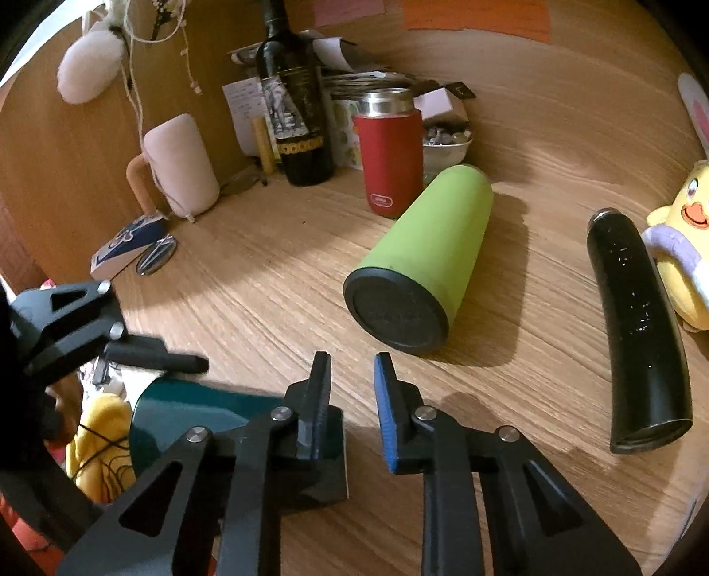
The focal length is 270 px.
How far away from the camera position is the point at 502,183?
30.9 cm

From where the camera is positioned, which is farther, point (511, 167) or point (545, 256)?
point (511, 167)

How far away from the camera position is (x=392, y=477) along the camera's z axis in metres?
0.120

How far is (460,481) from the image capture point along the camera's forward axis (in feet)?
0.163

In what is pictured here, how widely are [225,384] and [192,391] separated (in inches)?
2.95

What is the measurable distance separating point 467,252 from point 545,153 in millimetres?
264

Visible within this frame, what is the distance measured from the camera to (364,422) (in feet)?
0.471

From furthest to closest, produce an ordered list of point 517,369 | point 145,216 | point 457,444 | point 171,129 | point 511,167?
point 145,216 > point 511,167 > point 171,129 > point 517,369 > point 457,444

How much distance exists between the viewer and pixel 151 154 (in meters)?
0.262

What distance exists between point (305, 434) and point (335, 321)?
0.414 ft

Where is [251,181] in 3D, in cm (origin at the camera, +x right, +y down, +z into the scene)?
(-16.1, -18.6, 40.2)

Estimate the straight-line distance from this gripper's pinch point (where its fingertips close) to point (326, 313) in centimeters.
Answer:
7.8

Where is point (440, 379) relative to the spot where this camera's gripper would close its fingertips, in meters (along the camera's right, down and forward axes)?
(0.054, 0.015, 0.025)

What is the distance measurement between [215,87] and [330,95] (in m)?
0.222

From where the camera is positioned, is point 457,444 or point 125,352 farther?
point 125,352

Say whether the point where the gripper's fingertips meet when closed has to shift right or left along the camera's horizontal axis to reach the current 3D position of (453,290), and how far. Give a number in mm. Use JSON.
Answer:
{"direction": "right", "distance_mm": 55}

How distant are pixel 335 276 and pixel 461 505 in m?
0.197

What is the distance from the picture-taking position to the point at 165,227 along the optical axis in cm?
33.9

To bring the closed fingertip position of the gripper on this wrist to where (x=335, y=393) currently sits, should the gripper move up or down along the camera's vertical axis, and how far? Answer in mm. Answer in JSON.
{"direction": "down", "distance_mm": 23}

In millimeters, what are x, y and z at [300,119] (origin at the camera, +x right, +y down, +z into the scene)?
(-60, -213, 281)

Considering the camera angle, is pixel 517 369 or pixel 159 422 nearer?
pixel 159 422

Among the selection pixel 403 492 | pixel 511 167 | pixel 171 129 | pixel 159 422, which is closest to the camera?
pixel 159 422

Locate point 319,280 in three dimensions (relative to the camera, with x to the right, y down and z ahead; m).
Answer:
(-0.025, -0.012, 0.226)

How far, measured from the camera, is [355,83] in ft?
0.864

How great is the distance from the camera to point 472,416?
0.135 m

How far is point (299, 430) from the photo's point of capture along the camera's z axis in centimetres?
7.3

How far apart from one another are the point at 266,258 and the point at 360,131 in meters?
0.151
